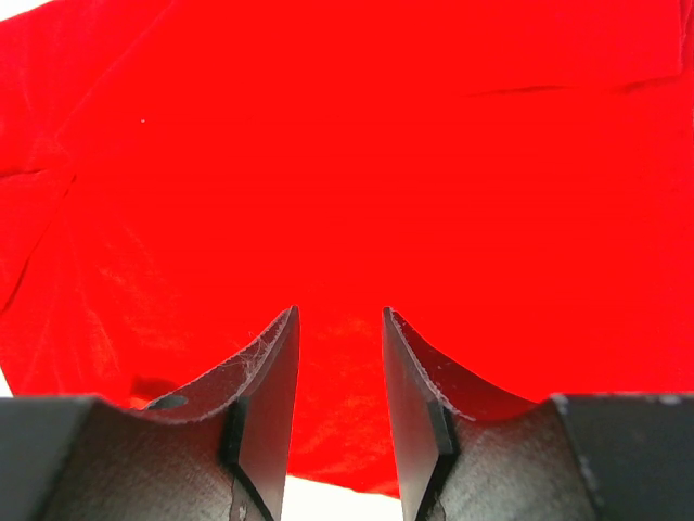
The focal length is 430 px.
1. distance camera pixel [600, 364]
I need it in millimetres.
Estimated at 205 mm.
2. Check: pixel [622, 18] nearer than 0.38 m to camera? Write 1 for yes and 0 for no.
1
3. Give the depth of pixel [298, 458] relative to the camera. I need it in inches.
The depth is 11.8 in.
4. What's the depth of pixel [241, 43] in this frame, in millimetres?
Around 242 mm.
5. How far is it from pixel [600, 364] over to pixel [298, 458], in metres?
Roughly 0.204 m.
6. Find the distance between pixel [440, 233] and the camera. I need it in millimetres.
It's about 224 mm away.
